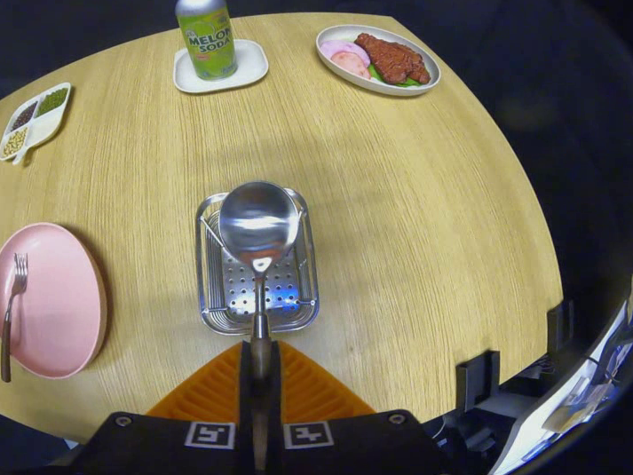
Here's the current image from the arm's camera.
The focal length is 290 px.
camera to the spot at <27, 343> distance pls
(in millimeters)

200 millimeters.

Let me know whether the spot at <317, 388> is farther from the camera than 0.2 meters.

No.

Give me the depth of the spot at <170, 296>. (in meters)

0.261 meters.

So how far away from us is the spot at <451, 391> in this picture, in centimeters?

26.7 centimeters.

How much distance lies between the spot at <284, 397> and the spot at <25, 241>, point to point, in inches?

15.0 inches.

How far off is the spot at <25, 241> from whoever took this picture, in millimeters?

227 millimeters.

